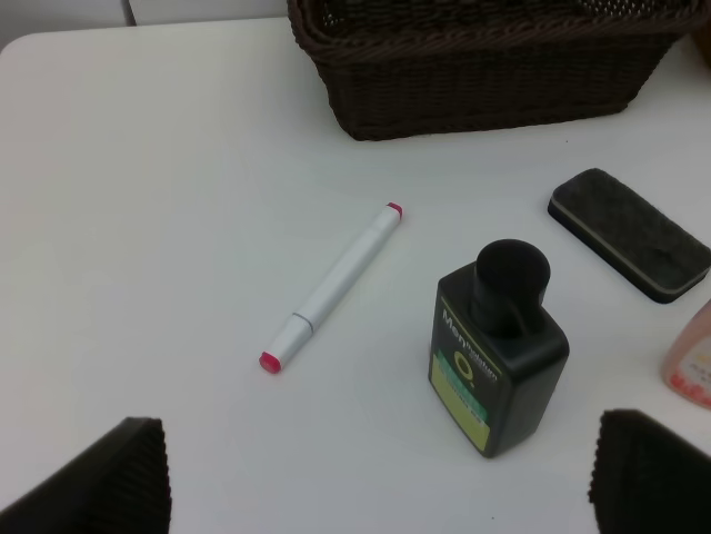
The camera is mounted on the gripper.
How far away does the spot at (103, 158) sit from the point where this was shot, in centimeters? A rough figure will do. The spot at (103, 158) sits about 53cm away.
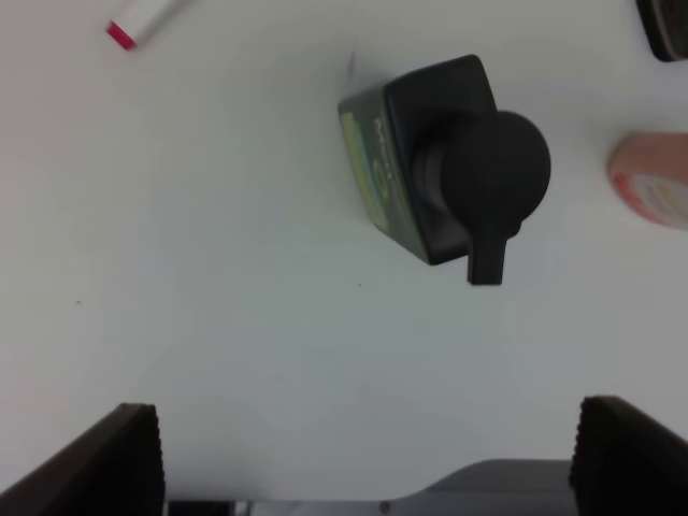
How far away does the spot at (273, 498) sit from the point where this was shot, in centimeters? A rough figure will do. The spot at (273, 498) sits about 35cm away.
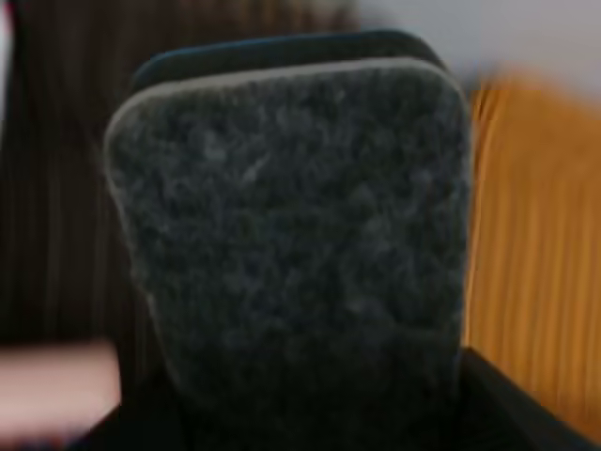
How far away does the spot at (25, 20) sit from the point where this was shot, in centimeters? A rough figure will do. The spot at (25, 20) sits about 26cm away.
